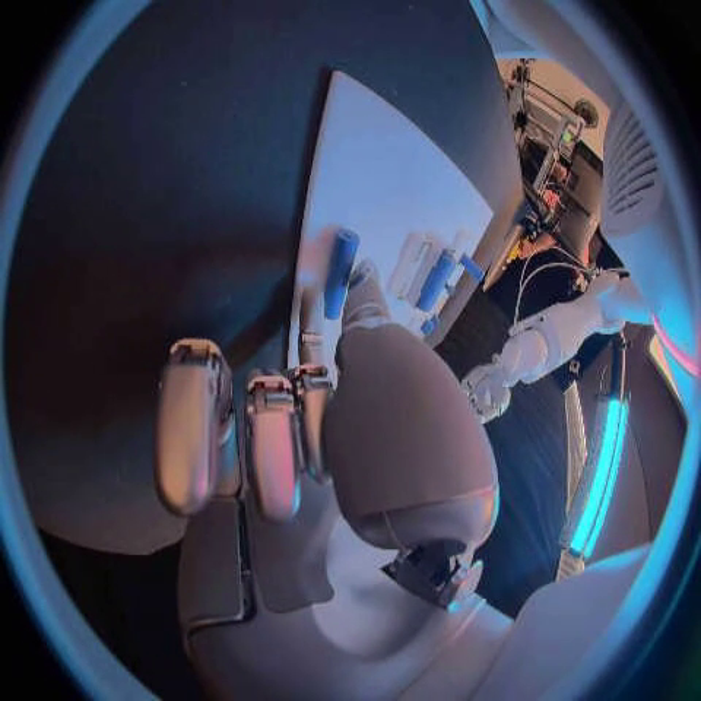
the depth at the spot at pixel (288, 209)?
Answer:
roughly 3.3 inches
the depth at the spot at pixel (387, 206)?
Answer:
roughly 4.8 inches
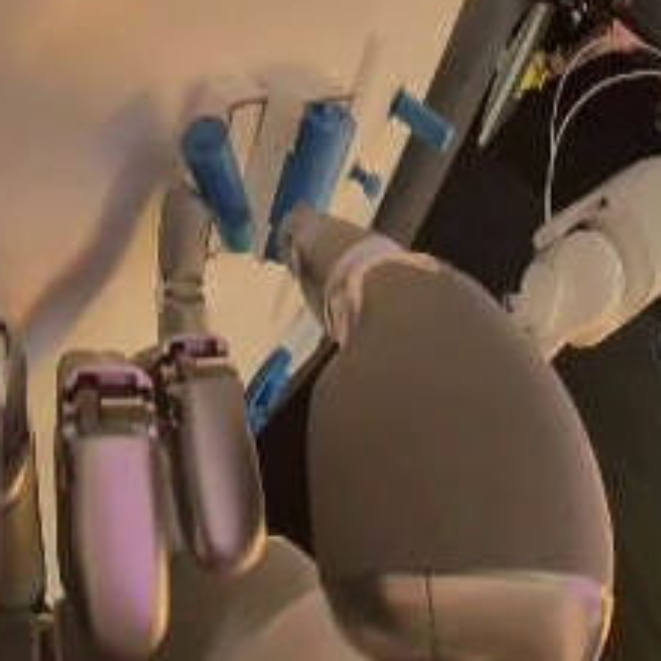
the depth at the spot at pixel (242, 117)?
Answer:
roughly 4.8 inches
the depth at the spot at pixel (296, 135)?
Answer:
roughly 5.8 inches
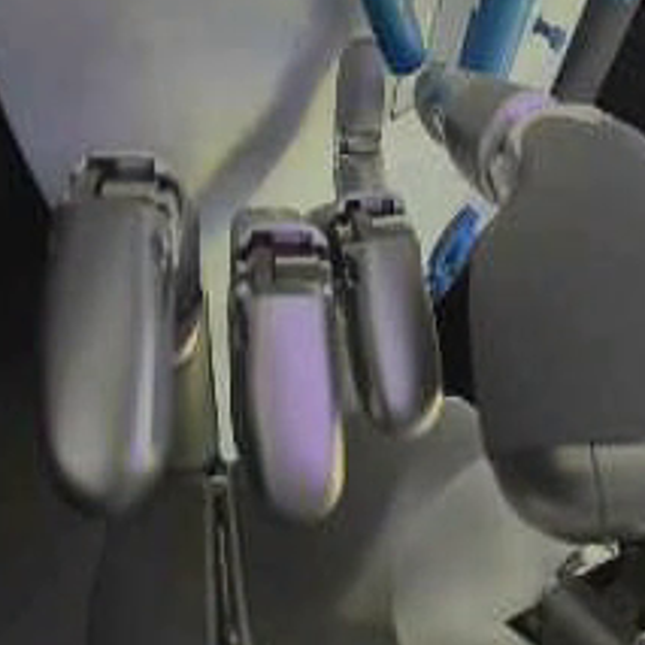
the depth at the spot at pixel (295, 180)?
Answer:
roughly 5.9 inches
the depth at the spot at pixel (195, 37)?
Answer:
roughly 3.5 inches
